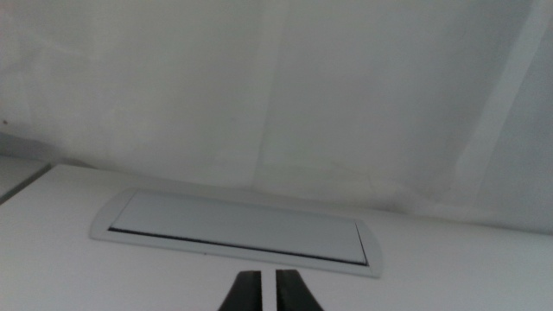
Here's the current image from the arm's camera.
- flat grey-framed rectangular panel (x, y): <238, 231>
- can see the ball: No.
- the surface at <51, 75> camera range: 514 mm.
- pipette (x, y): Not in view.
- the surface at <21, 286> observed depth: 343 mm.
